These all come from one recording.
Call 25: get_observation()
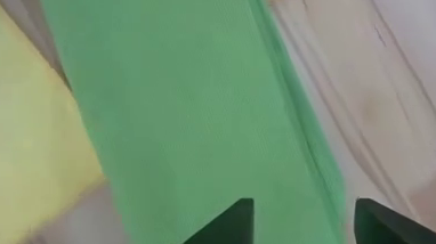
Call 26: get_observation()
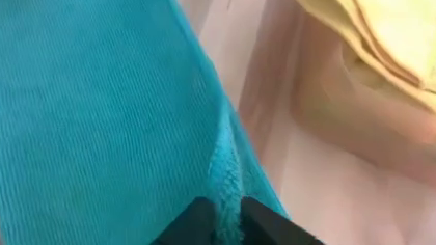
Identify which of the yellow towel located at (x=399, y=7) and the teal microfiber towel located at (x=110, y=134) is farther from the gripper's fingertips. the yellow towel
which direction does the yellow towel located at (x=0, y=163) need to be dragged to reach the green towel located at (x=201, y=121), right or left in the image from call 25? right
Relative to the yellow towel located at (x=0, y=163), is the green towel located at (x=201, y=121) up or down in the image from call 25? up
